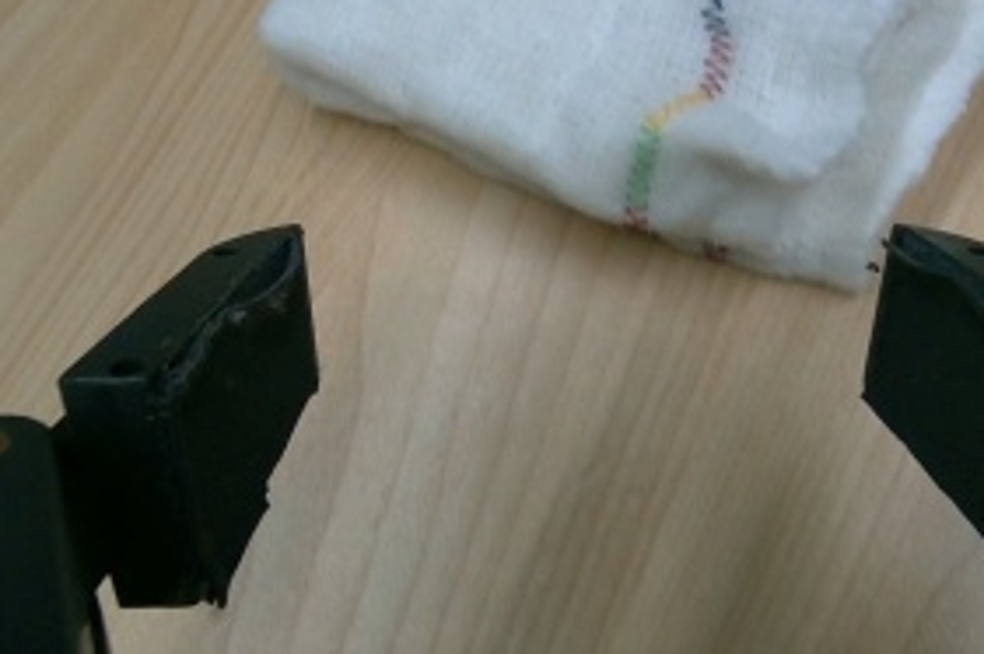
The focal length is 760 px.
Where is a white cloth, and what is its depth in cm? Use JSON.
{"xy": [684, 43], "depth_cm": 13.9}
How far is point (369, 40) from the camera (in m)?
0.157
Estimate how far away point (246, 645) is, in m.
0.140
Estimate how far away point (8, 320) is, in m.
0.183
